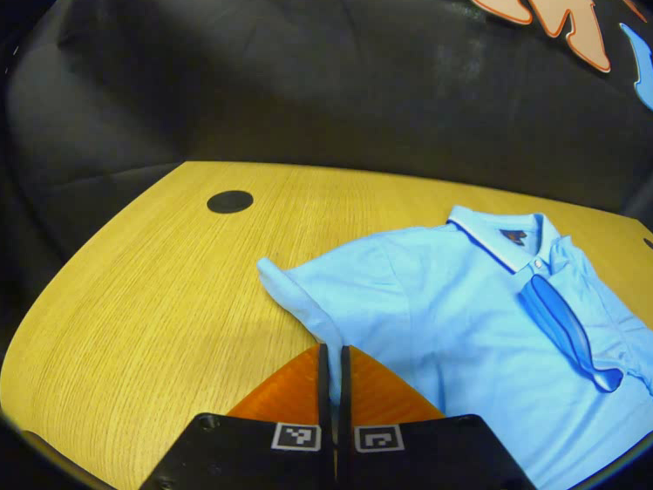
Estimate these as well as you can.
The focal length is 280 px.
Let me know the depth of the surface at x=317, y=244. 25.3 centimetres
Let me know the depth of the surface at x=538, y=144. 32.3 centimetres
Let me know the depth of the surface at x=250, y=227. 26.8 centimetres
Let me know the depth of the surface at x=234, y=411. 7.6 centimetres
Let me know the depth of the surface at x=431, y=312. 19.2 centimetres
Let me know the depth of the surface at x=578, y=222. 33.1 centimetres
